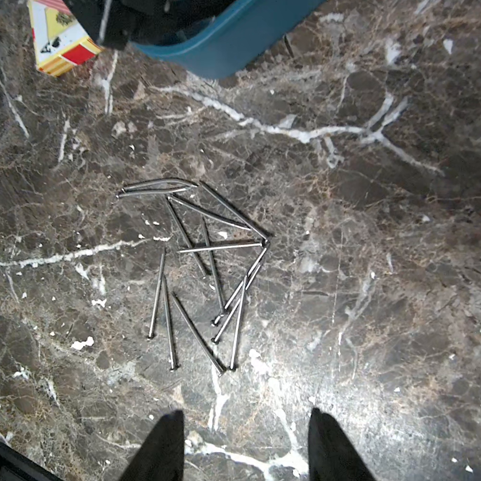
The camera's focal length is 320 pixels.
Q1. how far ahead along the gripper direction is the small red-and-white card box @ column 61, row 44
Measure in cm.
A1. Roughly 26.9 centimeters ahead of the tips.

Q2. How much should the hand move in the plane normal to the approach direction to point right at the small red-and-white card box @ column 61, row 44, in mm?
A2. It's 165 millimeters left and 105 millimeters up.

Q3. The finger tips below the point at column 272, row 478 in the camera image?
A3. No.

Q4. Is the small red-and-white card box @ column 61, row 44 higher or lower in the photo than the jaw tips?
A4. The small red-and-white card box @ column 61, row 44 is higher in the photo.

